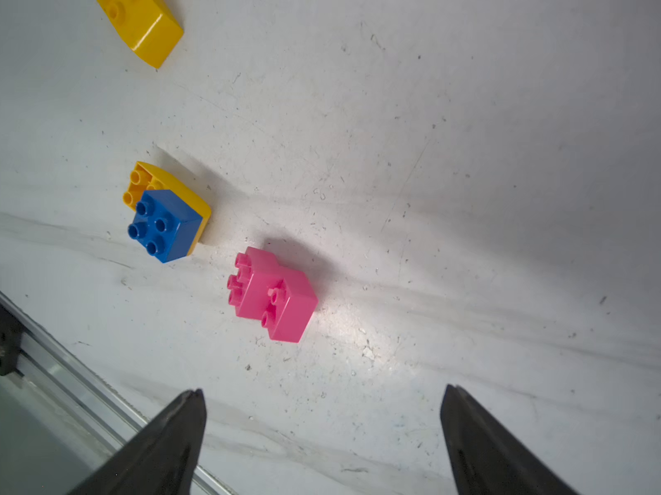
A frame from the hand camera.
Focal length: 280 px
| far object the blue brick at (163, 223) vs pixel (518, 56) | The blue brick at (163, 223) |
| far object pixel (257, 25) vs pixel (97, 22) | Pixel (97, 22) |
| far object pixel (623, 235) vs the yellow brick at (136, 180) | The yellow brick at (136, 180) |
